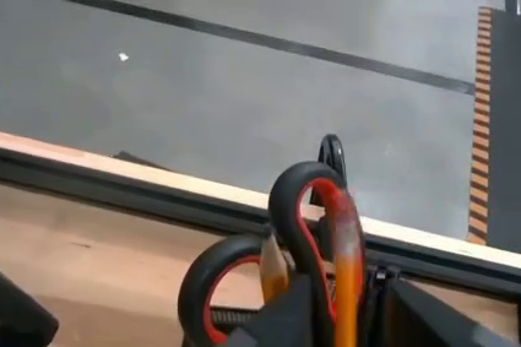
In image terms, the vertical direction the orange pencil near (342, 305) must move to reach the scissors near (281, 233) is up.
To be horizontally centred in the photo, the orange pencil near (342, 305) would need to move left.
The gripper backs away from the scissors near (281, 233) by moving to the right.
